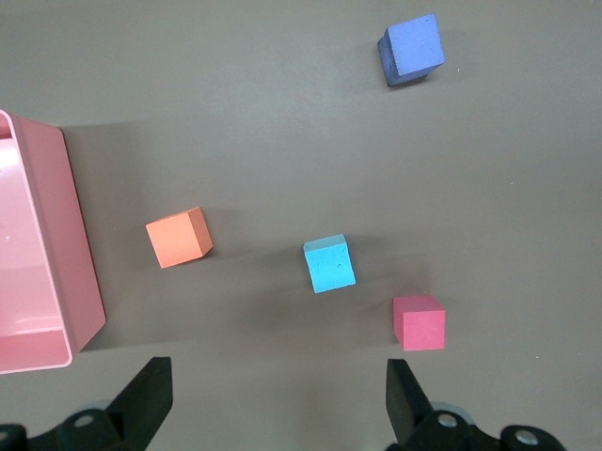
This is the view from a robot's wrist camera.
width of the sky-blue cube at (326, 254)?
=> 5.5 cm
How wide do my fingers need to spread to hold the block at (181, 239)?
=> 7.6 cm
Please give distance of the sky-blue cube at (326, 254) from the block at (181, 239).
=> 19.3 cm
